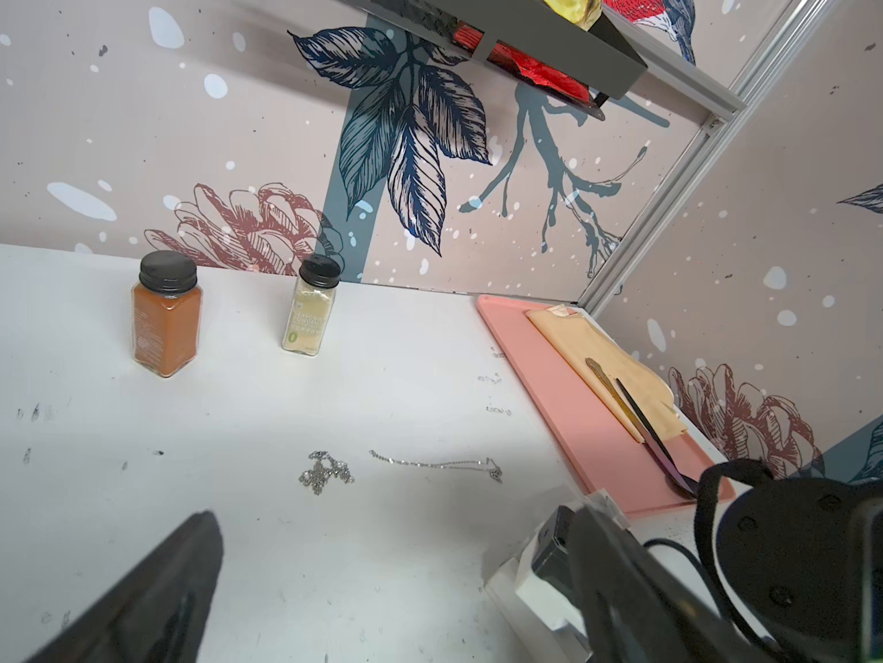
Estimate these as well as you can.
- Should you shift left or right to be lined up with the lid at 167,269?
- Pretty sure it's left.
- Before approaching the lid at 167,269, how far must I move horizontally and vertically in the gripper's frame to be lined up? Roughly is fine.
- Shift 19 cm to the left and 3 cm down.
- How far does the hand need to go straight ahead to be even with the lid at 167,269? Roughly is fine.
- That'd be 24 cm.
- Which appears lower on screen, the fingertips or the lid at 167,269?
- In the camera image, the fingertips appear lower than the lid at 167,269.
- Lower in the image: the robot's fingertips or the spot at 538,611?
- In the image, the spot at 538,611 appears lower than the robot's fingertips.
